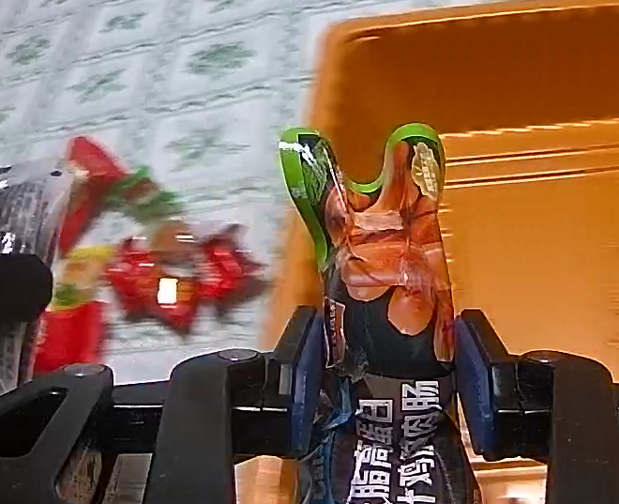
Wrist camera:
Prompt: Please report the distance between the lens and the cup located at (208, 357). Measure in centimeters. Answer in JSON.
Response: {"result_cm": null}

Prompt: Looking from the camera, how much further away is the spot at (50, 151) than the orange bin located at (541, 16), in centimeters? Answer in JSON.
Response: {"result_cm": 14.0}

Prompt: Less than 10 centimetres from the camera: is that where the green-edged sausage packet is? Answer in JSON.
Response: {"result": false}

